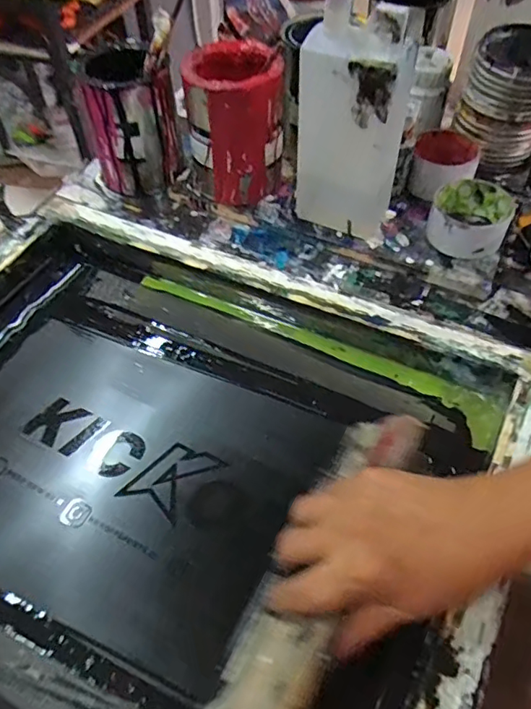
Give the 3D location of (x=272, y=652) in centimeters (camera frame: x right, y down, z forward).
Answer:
(0.4, 18.2, 33.0)

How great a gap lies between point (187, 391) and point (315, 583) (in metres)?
0.24

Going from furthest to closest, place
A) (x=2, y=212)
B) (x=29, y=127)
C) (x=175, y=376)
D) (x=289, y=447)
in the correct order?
(x=29, y=127)
(x=2, y=212)
(x=175, y=376)
(x=289, y=447)

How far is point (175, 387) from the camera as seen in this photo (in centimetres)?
50.7

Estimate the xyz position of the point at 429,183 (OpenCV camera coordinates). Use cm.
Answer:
(19.0, -19.7, 62.5)

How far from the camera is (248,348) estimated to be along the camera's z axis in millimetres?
534

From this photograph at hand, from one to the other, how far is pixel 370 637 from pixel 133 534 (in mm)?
199

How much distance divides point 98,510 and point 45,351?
0.18m

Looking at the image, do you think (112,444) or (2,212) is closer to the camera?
(112,444)

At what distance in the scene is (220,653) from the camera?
0.38 metres

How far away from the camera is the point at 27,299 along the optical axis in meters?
0.58

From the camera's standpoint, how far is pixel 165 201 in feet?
2.30

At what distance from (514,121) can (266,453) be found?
47.6 cm

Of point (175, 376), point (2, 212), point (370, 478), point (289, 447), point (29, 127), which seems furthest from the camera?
point (29, 127)

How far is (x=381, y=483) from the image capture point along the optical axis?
0.34m

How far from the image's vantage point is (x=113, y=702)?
0.35 meters

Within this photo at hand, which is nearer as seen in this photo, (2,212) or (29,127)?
(2,212)

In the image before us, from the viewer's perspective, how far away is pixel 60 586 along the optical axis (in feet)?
1.31

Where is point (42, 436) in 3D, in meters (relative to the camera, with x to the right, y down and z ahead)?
(-0.198, 0.072, 0.478)

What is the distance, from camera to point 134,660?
372 millimetres

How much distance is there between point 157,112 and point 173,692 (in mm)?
574

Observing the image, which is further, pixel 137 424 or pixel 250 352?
pixel 250 352

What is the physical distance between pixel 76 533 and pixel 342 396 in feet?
0.83
